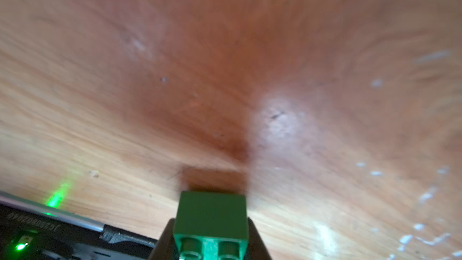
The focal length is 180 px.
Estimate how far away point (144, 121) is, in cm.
6.9
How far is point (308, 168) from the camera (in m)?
0.077
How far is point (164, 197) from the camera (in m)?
0.101
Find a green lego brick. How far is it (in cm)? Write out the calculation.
Location: (211, 223)
Edges: (173, 229), (248, 235)
Span in pixels = √((248 − 173)² + (235 − 229)²) = 75 px
Physical span ≈ 3.2 cm
Depth = focal length × physical span / span in pixels = 180 × 3.2 / 75 = 7.7 cm
